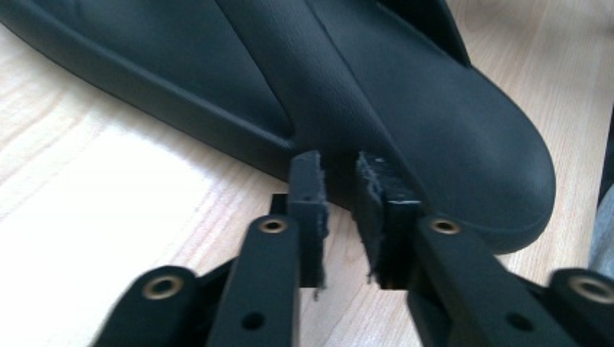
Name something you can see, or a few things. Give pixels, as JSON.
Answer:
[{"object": "slipper", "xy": [406, 109]}]

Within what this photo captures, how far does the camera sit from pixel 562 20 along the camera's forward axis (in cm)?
24.5

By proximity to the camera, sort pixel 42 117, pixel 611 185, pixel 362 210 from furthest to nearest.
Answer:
pixel 611 185, pixel 42 117, pixel 362 210

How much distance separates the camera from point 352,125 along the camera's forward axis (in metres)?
0.088

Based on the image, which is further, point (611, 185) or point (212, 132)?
point (611, 185)

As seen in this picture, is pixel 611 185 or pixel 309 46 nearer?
pixel 309 46

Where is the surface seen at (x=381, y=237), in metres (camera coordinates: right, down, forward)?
(0.018, 0.016, 0.078)

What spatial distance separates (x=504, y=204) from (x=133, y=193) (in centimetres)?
15.8

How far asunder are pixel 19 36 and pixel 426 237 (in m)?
0.149

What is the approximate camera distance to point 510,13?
0.739 feet

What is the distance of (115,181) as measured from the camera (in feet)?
0.372

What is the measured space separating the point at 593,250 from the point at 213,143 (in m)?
0.220

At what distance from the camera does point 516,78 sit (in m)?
0.206

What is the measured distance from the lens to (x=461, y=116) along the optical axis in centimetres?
14.7

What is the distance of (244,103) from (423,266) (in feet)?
0.261

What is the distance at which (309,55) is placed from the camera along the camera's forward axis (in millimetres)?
96

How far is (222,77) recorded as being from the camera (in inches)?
4.59

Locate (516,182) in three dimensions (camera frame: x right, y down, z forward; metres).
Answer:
(0.100, 0.004, 0.149)
